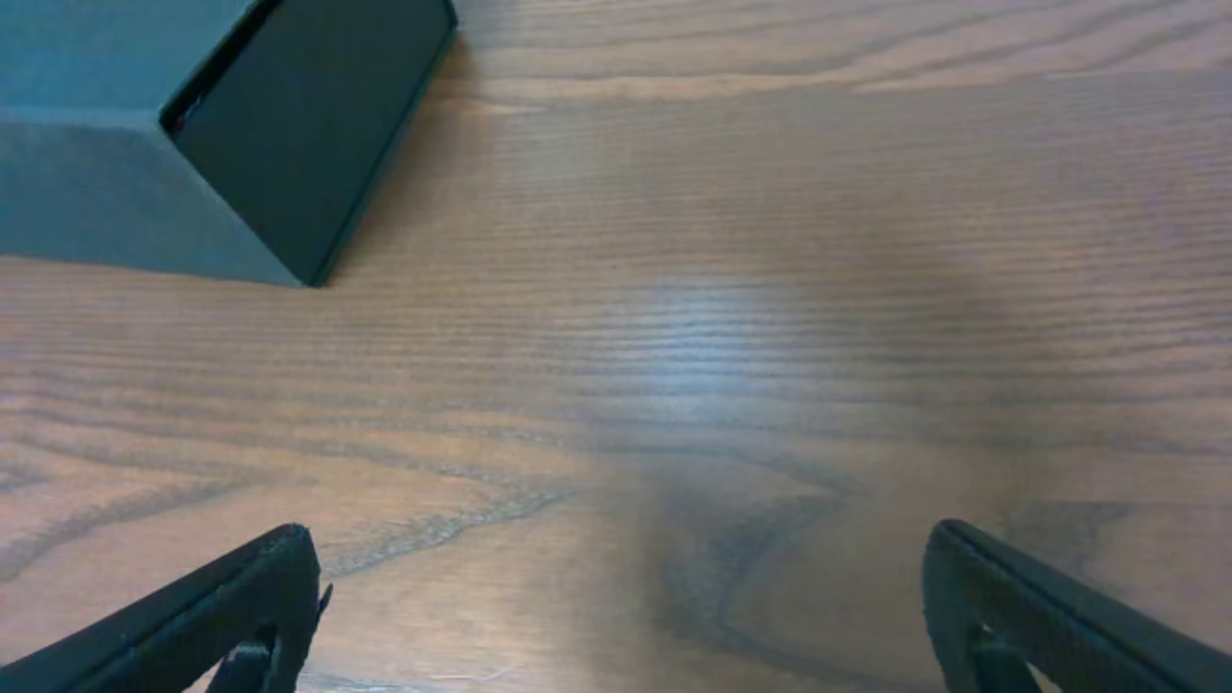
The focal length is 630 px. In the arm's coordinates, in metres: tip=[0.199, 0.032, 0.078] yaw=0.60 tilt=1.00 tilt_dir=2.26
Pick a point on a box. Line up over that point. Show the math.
Box: at (203, 114)
Going straight down, the gripper lands at: (656, 644)
Gap right in the picture ≈ -0.130 m
Gap up in the picture ≈ 0.142 m
Picture right, in the arm's axes = (cos(yaw), sin(yaw)) = (cos(0.60), sin(0.60)) = (0.825, 0.565)
Picture up, in the arm's axes = (-sin(yaw), cos(yaw)) = (-0.565, 0.825)
Move = gap right × picture right + gap up × picture up = -0.130 × (0.825, 0.565) + 0.142 × (-0.565, 0.825) = (-0.187, 0.044) m
New position = tip + move = (0.199, 0.032) + (-0.187, 0.044) = (0.012, 0.076) m
Distance to move = √((-0.187)² + 0.044²) = 0.192 m
Lined up before moving (within 0.02 m)? 0.192 ≥ 0.02, so no
